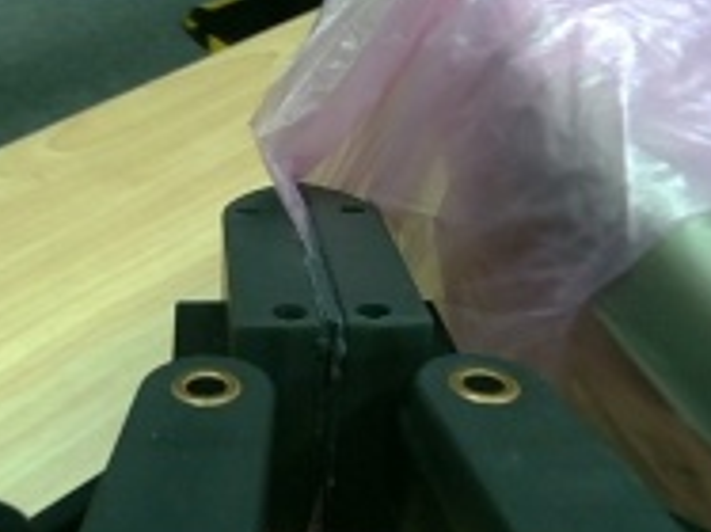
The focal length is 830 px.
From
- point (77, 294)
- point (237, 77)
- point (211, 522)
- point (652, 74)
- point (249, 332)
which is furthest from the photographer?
point (237, 77)

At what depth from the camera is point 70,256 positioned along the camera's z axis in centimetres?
30.8

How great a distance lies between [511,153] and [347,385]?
0.038m

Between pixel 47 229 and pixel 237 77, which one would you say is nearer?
pixel 47 229

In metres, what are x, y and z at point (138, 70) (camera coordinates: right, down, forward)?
(-0.407, -0.368, 1.495)

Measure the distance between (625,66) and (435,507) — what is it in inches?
2.32

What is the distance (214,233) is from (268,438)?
10.67 inches

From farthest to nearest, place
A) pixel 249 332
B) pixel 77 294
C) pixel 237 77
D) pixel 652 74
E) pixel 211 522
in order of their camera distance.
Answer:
pixel 237 77, pixel 77 294, pixel 652 74, pixel 249 332, pixel 211 522

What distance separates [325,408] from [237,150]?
298 mm

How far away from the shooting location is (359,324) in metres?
0.084

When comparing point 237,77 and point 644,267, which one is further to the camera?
point 237,77

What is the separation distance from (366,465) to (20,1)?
174.1 cm

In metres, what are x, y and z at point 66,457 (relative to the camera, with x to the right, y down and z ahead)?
(-0.091, 0.061, 0.249)

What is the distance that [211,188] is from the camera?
35.0cm

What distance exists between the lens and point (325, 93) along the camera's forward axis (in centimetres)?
10.8

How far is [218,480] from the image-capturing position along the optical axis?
0.062 metres

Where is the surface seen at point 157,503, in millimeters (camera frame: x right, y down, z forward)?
(-15, 17, 59)

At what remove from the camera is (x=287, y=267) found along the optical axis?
94mm

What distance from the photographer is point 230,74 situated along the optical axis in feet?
1.354

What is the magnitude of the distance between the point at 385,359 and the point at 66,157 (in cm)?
29.7

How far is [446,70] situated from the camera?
10.6 cm

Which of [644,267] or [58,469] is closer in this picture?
[644,267]

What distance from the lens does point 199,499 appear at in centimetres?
6.0
